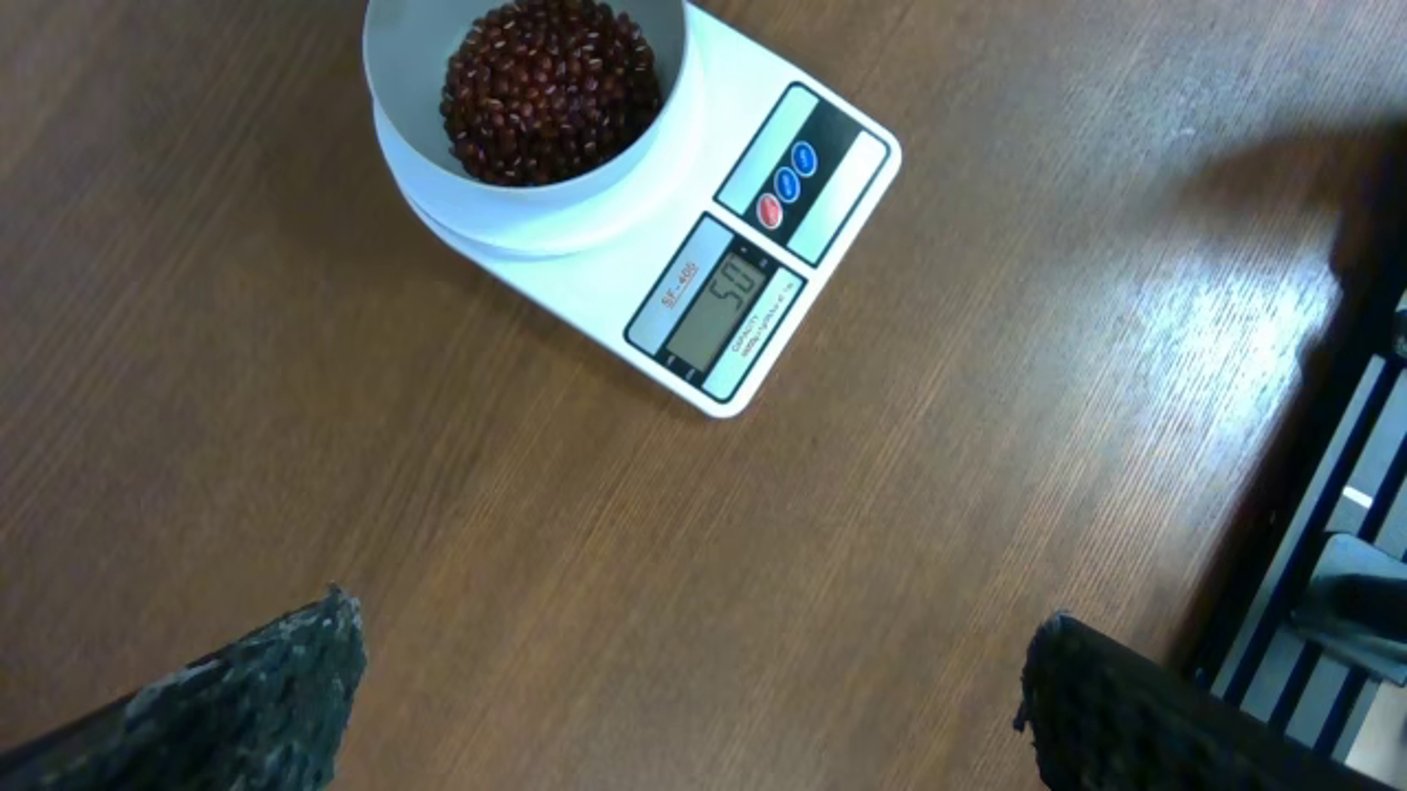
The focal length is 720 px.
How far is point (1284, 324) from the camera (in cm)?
32.8
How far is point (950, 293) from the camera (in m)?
0.333
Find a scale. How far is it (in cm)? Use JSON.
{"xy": [682, 264], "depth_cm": 31.4}
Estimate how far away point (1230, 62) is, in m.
0.343
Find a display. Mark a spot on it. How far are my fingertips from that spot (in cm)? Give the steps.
Where the fingertips would meet: at (697, 649), depth ~ 9.5 cm
Display: at (730, 293), depth ~ 31.6 cm
Ahead = object depth - fingertip depth = 31.6 - 9.5 = 22.1 cm
Right of the fingertips ~ 1.3 cm
Down from the fingertips ~ -7.9 cm
Total distance = sqrt(ahead**2 + right**2 + down**2) = sqrt(22.1**2 + 1.3**2 + (-7.9)**2) = 23.5 cm
